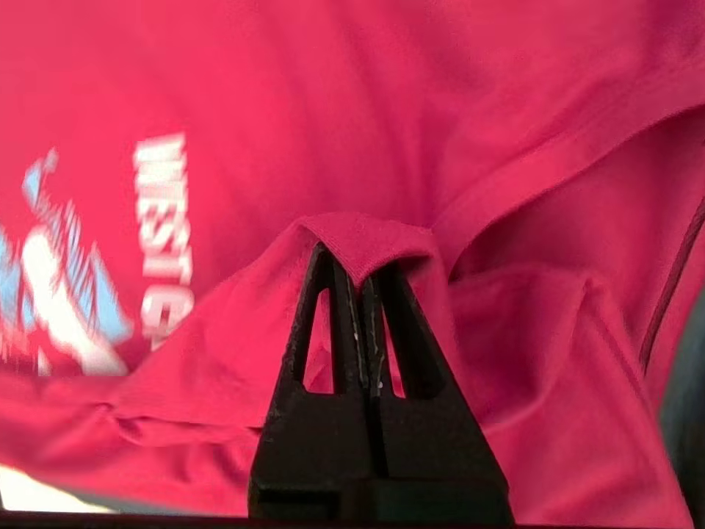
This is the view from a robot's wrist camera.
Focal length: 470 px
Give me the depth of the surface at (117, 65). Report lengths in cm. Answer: Roughly 20.0 cm.
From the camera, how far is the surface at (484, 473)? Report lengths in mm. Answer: Roughly 73 mm from the viewpoint.
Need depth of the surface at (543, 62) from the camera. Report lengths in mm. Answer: Depth: 153 mm.
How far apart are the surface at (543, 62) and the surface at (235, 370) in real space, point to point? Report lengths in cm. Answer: The distance is about 14.9 cm.
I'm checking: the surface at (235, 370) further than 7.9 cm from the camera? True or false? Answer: true
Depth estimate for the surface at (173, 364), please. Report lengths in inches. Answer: Around 7.2 in.
